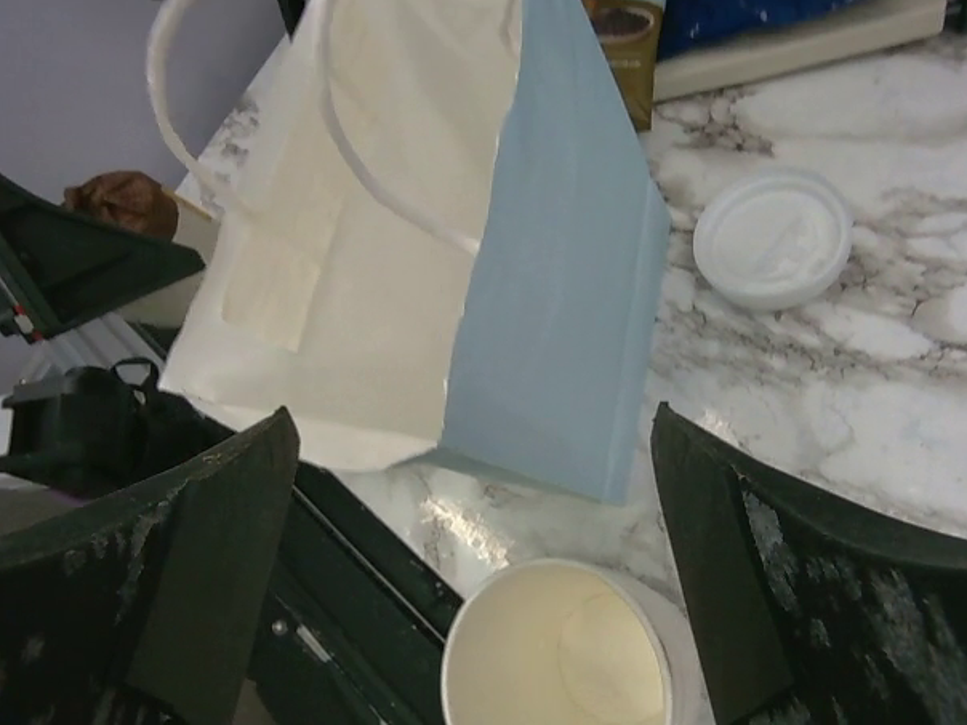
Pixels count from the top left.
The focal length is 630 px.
1. Picture this frame reflected across its vertical center line. On which side of the takeout coffee cup, left or right, does the white lid land? Return JSON.
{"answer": "left"}
2. If this photo were flipped top to bottom, would the takeout coffee cup appear to the right or left of the white lid? Return JSON.
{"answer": "left"}
3. If the image were displayed upside down on a monitor, which of the takeout coffee cup or the white lid would a viewer see further up the screen? Return JSON.
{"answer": "the takeout coffee cup"}
